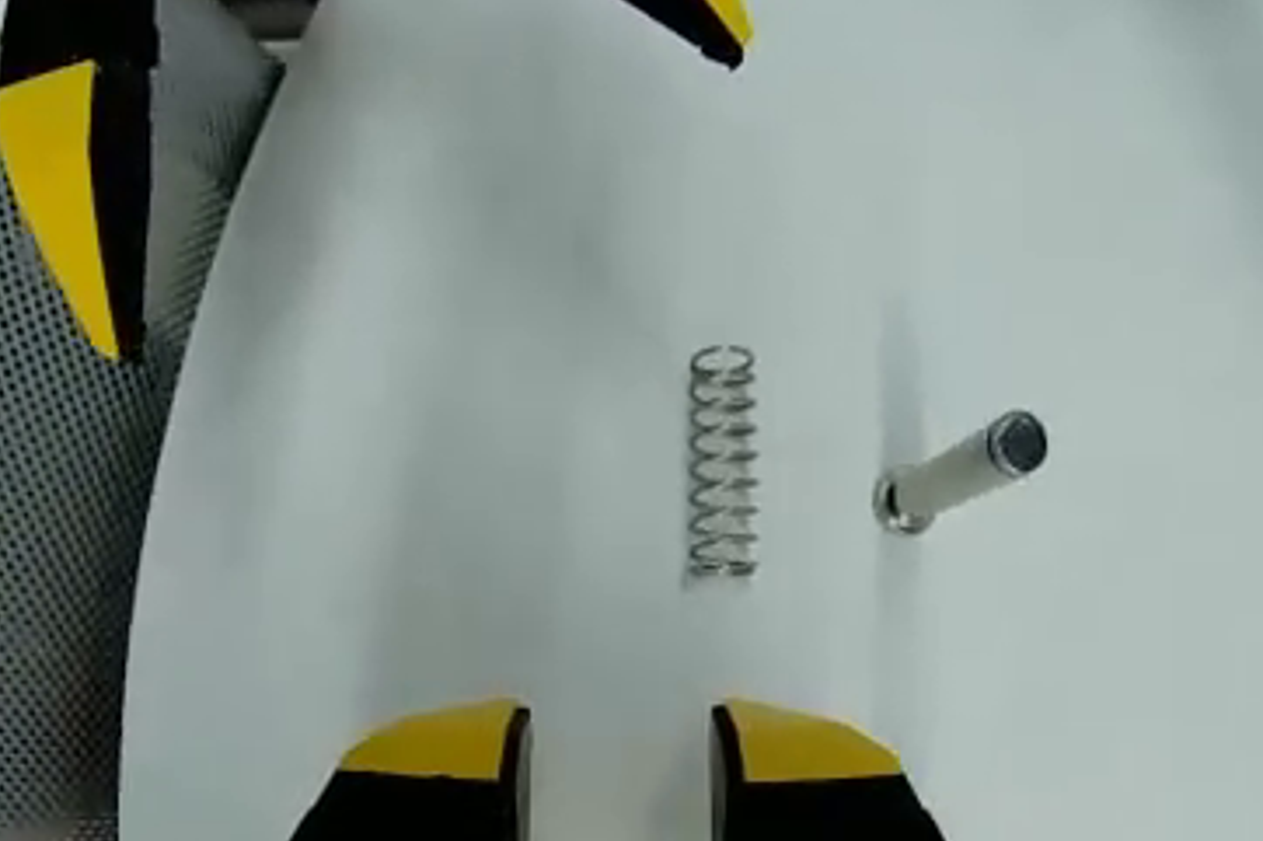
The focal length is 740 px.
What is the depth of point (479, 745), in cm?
9.2
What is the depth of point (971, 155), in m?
0.203
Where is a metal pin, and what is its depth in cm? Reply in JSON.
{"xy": [1003, 451], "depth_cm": 11.2}
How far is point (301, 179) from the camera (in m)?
0.204
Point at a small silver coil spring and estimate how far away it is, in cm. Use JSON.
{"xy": [723, 514], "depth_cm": 16.9}
